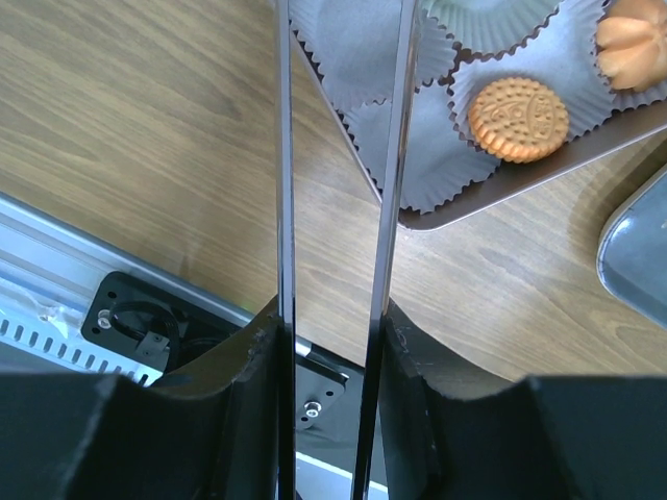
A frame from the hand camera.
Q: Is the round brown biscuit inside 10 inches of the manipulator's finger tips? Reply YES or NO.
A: YES
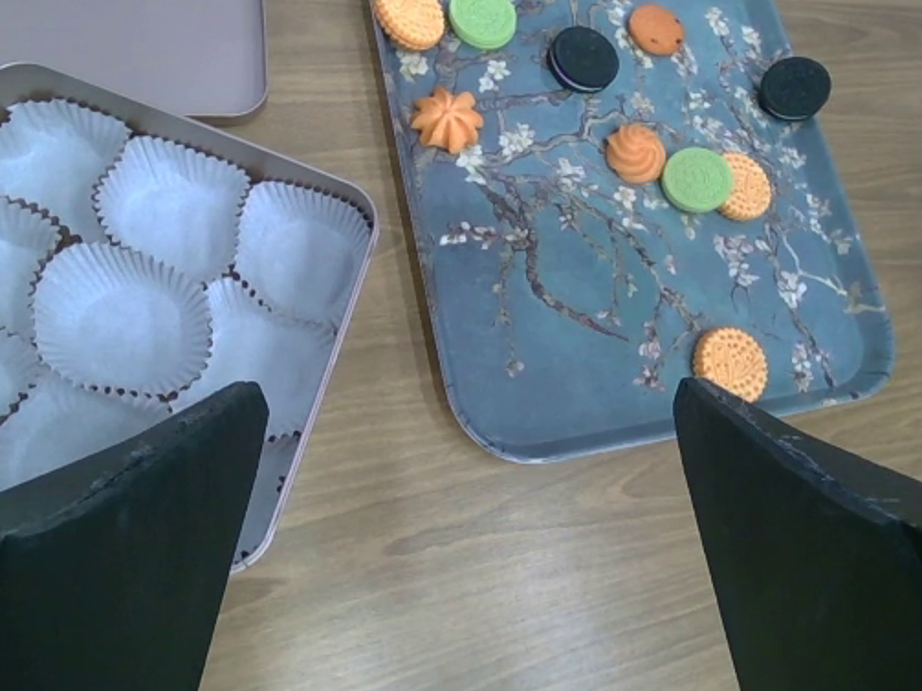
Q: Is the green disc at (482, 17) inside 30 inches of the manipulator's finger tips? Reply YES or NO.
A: YES
